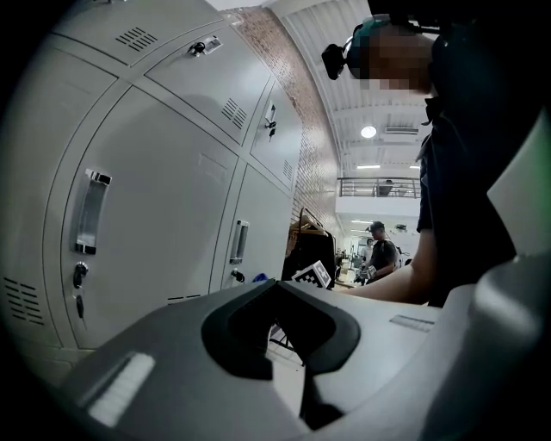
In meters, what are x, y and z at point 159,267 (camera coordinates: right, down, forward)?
(-0.185, 0.076, 0.159)

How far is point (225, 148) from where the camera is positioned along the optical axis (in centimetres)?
25.8

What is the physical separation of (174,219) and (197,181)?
0.261 ft

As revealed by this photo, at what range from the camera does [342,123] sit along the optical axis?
146.92 inches

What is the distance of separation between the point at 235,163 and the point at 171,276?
10.54 inches

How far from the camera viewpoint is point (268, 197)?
1.366ft

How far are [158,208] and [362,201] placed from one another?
6.050 m

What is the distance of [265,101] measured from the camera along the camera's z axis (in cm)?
36.4

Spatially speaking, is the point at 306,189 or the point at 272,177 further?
the point at 306,189

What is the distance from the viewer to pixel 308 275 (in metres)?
0.306

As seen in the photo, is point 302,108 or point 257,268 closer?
point 257,268

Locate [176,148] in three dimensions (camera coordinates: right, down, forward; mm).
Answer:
(-166, -119, 171)

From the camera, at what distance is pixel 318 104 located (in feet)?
9.208

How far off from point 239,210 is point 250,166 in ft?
0.405

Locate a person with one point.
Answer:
(378, 254)

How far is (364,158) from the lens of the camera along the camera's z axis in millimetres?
4661

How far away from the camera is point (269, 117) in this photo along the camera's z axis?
389 millimetres

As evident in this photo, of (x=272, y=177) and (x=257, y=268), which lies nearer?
(x=257, y=268)
